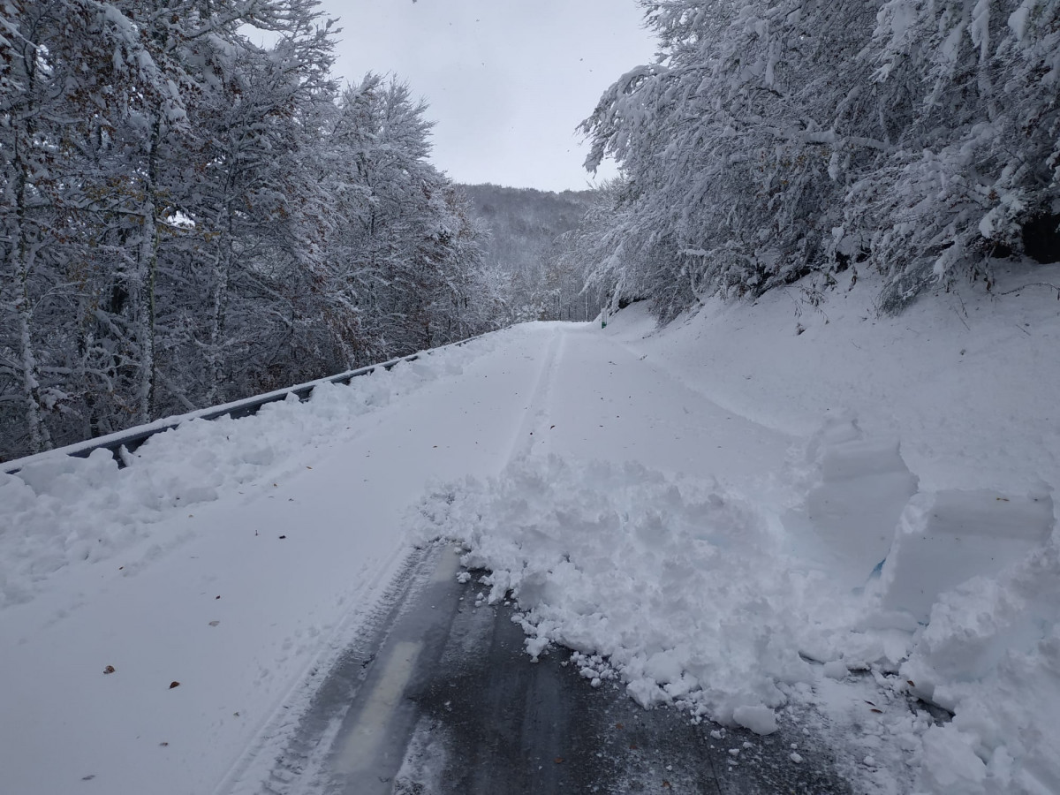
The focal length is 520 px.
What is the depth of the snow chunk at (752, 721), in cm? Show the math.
Endpoints: (735, 708), (777, 729)
Real span ≈ 22.4 cm
Span in pixels = √((777 − 735)² + (729 − 708)²) = 47 px
Depth = focal length × real span ÷ span in pixels = 520 × 22.4 ÷ 47 = 247.8 cm
